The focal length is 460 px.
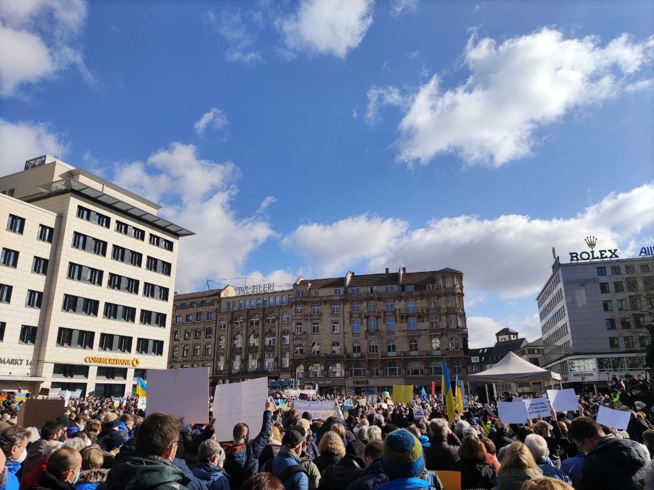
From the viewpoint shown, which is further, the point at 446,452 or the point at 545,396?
the point at 545,396

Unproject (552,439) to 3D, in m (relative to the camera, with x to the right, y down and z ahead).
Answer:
(4.07, 3.53, 8.38)

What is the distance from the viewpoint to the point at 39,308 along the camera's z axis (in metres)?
40.7

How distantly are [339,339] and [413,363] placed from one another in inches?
485

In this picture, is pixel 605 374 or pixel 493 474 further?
pixel 605 374

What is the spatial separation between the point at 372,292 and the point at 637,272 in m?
40.8

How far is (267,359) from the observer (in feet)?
260

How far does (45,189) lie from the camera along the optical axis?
4475 centimetres

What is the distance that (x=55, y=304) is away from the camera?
135 ft

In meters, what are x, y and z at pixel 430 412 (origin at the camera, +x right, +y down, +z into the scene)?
(4.62, 7.44, 20.58)

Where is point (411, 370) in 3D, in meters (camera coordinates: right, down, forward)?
(12.92, 19.28, 71.19)

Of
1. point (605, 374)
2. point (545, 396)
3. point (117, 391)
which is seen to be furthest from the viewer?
point (605, 374)

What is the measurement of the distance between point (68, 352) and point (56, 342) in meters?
1.37

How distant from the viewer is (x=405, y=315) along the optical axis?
73750 millimetres

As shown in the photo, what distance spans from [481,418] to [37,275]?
3975 cm

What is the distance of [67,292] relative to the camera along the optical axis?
42.3 meters

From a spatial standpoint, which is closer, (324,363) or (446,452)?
(446,452)

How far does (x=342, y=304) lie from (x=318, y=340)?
23.3 feet

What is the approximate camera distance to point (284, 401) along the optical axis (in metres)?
29.1

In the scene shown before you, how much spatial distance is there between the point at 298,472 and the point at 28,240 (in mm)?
43509

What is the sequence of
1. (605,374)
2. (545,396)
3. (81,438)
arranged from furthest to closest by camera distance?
(605,374) → (545,396) → (81,438)

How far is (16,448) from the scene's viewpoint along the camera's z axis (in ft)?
17.4

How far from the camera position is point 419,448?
11.6 ft
